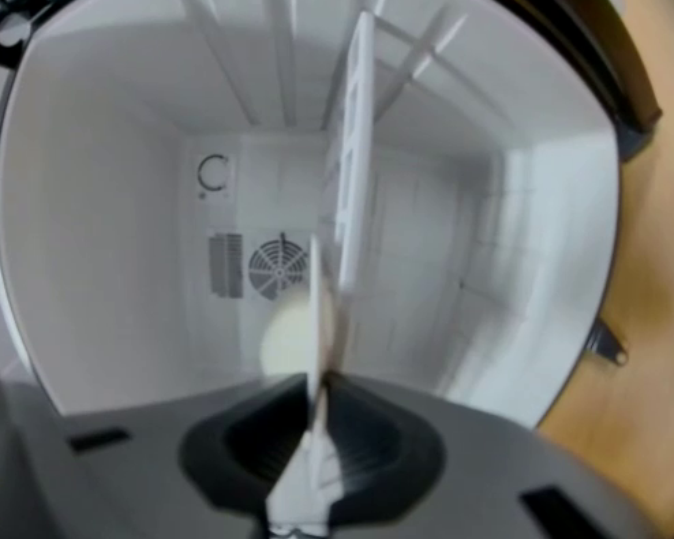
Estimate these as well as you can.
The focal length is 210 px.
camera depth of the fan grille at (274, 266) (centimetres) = 24.9
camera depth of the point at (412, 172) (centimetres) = 24.6
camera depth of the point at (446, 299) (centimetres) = 29.4
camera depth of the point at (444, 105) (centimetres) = 13.6
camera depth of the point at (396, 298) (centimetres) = 28.8
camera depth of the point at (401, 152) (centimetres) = 23.7
